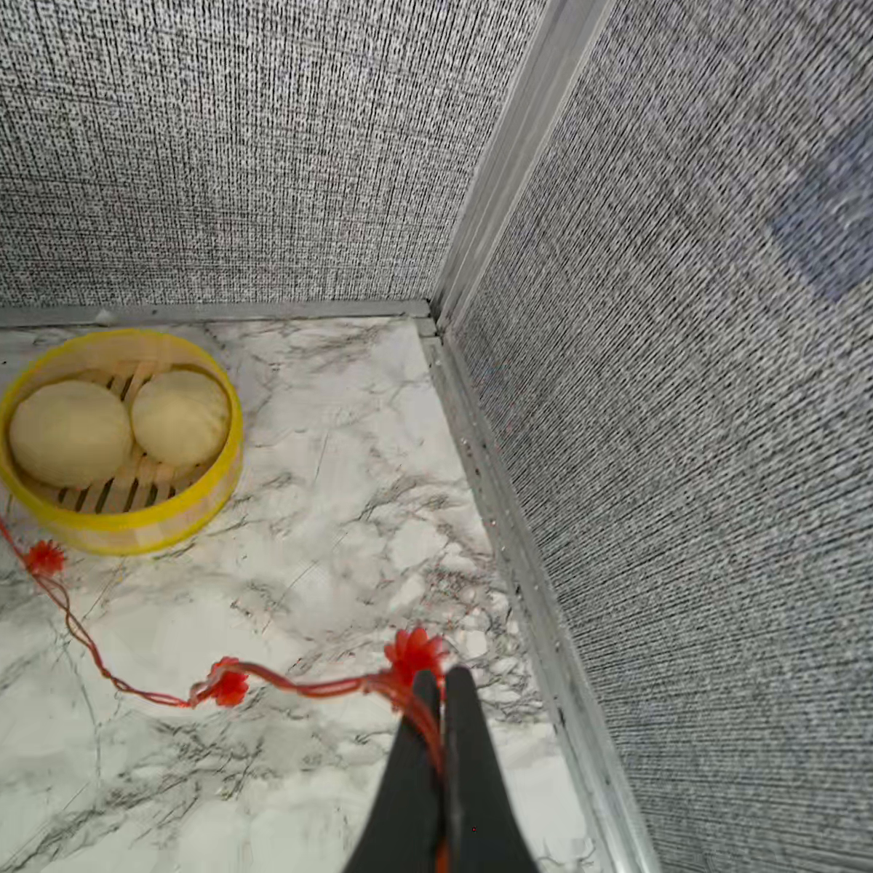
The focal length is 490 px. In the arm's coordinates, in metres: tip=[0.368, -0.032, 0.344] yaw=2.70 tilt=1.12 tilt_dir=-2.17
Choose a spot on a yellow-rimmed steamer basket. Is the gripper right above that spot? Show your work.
Yellow-rimmed steamer basket: pixel (156, 519)
Spot straight below the gripper: (301, 776)
Gap right in the image ≈ -0.130 m
Gap up in the image ≈ 0.135 m
Image right, in the arm's axes = (cos(yaw), sin(yaw)) = (cos(2.70), sin(2.70)) = (-0.904, 0.427)
Image up, in the arm's axes = (-sin(yaw), cos(yaw)) = (-0.427, -0.904)
Move = gap right * image right + gap up * image up = -0.130 * (-0.904, 0.427) + 0.135 * (-0.427, -0.904) = (0.060, -0.178) m
New position = tip + move = (0.368, -0.032) + (0.060, -0.178) = (0.428, -0.210) m
Length of the move = sqrt(0.060^2 + (-0.178)^2) = 0.188 m
Lined up (within 0.02 m)? 0.188 >= 0.02, so no
